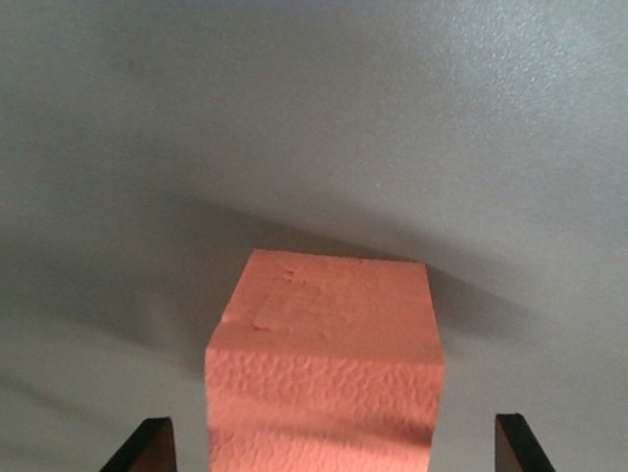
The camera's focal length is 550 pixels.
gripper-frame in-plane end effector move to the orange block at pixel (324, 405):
0 in to the left; 1 in up.
